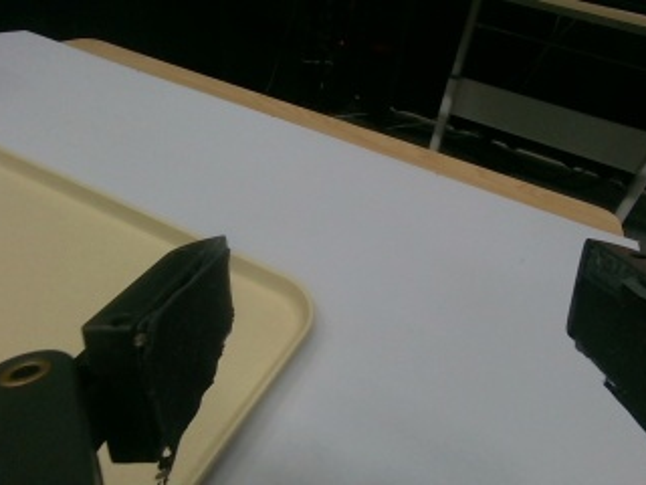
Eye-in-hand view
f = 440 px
* **viewer distance to the spot at pixel (x=208, y=265) (cm):** 8.2
* **viewer distance to the spot at pixel (x=186, y=31) (cm):** 143.3
* **viewer distance to the spot at pixel (x=271, y=118) (cm):** 50.2
* **viewer distance to the spot at pixel (x=360, y=164) (cm):** 44.2
* **viewer distance to the spot at pixel (x=122, y=118) (cm):** 45.5
* **viewer distance to the spot at pixel (x=378, y=176) (cm):** 42.6
* **distance between the spot at pixel (x=271, y=118) and the spot at pixel (x=360, y=164) (cm):** 12.9
